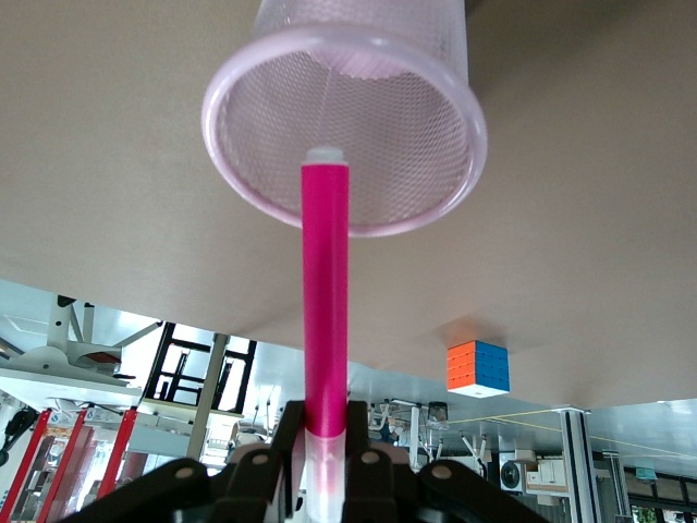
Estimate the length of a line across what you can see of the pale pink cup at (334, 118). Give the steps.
True size ~ 7.8 cm
Opposite edges: (202, 118), (482, 118)
Apparent size = 482 - 202 = 280 px
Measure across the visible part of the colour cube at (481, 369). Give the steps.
True size ~ 8.1 cm
Opposite edges: (447, 369), (509, 369)
Apparent size = 509 - 447 = 62 px
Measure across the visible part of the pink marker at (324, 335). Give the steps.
True size ~ 1.3 cm
Opposite edges: (304, 335), (346, 335)
Apparent size = 346 - 304 = 42 px
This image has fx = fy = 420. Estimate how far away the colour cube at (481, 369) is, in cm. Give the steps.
Depth = focal length * true size / apparent size = 420 * 8.1 / 62 = 54.9 cm
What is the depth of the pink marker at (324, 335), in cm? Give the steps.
Depth = focal length * true size / apparent size = 420 * 1.3 / 42 = 13.0 cm
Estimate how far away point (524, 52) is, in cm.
19.4
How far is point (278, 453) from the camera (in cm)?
12.1
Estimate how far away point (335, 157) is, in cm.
11.5
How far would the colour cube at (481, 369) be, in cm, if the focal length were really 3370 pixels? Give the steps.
Depth = focal length * true size / apparent size = 3370 * 8.1 / 62 = 440.3 cm
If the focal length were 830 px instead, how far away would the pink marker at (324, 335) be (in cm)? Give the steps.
Depth = focal length * true size / apparent size = 830 * 1.3 / 42 = 25.7 cm
